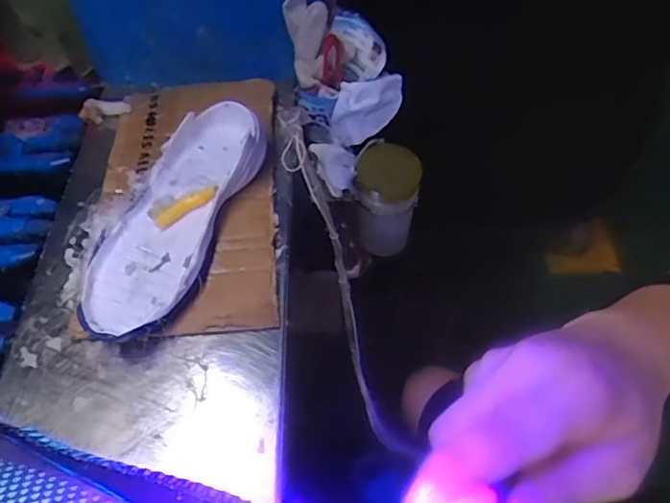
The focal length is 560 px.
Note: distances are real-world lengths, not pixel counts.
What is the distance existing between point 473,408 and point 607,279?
1.47 metres

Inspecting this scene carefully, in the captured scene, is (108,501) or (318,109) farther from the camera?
(318,109)

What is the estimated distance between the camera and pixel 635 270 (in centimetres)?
146.1

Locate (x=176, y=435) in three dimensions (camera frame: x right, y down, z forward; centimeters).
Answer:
(-12.2, 14.1, 43.4)

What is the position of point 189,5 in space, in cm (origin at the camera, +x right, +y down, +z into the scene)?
(-16.2, -27.5, 62.9)

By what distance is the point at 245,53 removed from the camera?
67.4 centimetres

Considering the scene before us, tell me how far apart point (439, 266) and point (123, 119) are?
1132 mm

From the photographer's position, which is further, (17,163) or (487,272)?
(487,272)

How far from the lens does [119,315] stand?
479 millimetres

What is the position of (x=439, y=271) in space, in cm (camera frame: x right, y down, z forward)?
(30.1, 5.7, 163.2)

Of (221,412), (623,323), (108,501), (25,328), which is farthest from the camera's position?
(25,328)

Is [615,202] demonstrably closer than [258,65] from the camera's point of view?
No

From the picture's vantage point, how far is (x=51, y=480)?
17.1 centimetres

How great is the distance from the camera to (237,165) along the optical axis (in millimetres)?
546

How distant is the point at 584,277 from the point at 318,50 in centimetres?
115.6

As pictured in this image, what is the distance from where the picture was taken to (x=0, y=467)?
17.8cm

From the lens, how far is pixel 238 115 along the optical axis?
569 millimetres

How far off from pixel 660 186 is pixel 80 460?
137.2 centimetres

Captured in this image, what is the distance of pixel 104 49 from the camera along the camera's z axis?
2.225ft

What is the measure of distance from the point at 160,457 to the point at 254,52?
463 mm

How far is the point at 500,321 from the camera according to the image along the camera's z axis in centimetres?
164.7

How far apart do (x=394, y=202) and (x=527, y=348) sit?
45.4 centimetres

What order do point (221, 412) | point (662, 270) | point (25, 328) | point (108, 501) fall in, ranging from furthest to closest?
point (662, 270), point (25, 328), point (221, 412), point (108, 501)
